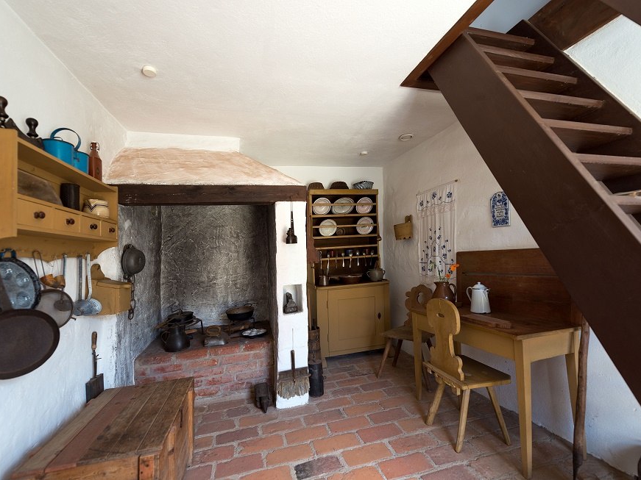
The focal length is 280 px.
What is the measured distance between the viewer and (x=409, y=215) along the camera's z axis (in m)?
3.72

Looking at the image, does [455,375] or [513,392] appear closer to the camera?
[455,375]

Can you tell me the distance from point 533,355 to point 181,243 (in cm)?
360

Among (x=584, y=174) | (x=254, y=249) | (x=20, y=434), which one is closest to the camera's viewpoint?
(x=584, y=174)

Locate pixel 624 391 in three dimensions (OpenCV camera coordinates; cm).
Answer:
(182, 91, 178)

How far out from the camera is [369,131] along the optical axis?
9.80ft

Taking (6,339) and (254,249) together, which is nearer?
(6,339)

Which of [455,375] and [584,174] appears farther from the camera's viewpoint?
[455,375]

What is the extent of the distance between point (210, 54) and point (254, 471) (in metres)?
2.64

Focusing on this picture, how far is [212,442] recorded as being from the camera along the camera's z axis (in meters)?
2.16

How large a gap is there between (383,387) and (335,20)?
122 inches

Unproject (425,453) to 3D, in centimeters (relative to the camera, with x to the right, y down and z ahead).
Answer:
(72, 149, 201)

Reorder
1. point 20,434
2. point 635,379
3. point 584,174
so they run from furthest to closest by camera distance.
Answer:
point 20,434 → point 584,174 → point 635,379

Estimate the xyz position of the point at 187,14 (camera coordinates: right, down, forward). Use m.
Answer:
(-0.66, -1.11, 1.38)

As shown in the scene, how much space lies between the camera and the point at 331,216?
393 centimetres

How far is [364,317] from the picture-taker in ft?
12.4

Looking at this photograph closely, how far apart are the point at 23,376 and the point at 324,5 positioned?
2.32 m

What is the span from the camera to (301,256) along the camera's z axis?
2.75 meters

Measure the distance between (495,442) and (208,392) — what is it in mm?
2456

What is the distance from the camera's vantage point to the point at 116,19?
1379mm

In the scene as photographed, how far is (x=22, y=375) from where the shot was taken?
1296 mm

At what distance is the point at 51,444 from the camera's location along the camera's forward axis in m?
1.34

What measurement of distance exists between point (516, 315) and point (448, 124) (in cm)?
189
